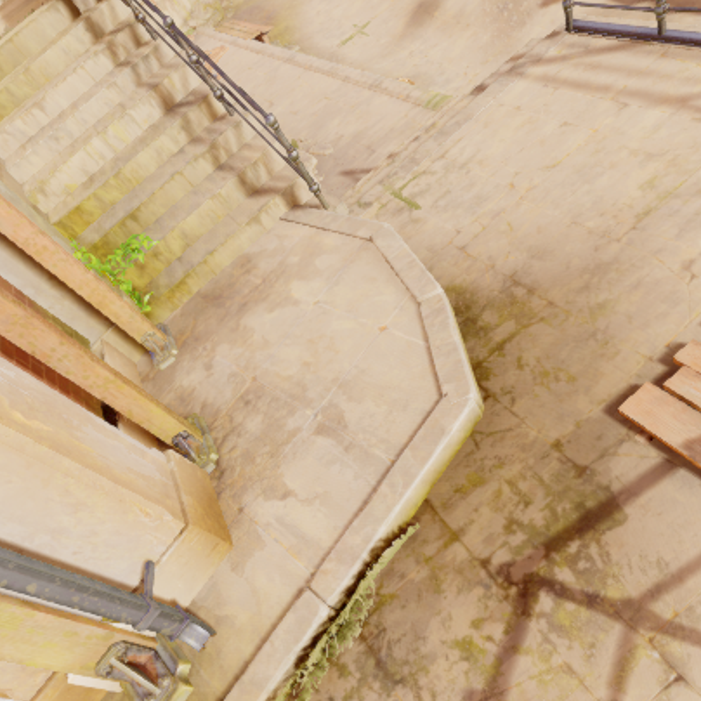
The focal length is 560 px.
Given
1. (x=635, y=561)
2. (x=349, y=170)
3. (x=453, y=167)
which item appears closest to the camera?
(x=635, y=561)

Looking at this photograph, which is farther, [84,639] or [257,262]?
[257,262]

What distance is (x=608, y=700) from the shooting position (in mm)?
2284

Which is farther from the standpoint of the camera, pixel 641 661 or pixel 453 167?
pixel 453 167

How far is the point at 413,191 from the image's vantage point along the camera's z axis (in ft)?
17.7

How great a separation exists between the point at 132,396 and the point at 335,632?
2.08 metres

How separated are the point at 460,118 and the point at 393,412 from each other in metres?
3.51

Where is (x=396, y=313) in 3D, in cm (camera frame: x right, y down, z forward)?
(36, -26, 423)

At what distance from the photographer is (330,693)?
9.52ft

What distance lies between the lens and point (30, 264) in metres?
4.85

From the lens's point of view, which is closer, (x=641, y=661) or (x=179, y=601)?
(x=641, y=661)

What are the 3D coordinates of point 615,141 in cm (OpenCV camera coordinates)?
(212, -164, 447)

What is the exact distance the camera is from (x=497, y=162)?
5.05 metres

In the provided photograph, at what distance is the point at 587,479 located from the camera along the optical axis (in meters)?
2.94

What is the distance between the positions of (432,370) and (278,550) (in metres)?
1.54

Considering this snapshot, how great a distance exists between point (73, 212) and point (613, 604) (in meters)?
6.22

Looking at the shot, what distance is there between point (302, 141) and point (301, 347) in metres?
6.95

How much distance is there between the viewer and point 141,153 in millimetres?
6314

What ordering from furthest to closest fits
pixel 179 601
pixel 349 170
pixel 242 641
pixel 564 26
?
pixel 349 170 > pixel 564 26 > pixel 179 601 > pixel 242 641

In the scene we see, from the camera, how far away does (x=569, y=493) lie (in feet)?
9.64

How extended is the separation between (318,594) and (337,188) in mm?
6844

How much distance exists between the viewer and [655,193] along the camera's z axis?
155 inches

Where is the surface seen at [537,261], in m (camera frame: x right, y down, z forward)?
(1.39, -0.64, 4.10)
